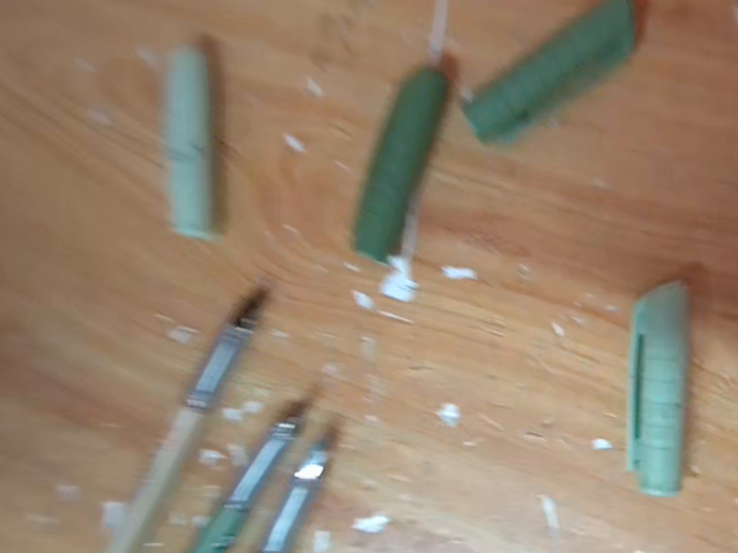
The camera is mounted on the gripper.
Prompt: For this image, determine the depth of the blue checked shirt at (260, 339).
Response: I don't see a blue checked shirt.

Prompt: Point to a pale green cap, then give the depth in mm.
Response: (661, 389), 161 millimetres

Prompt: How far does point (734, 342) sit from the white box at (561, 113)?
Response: I can't spot any white box.

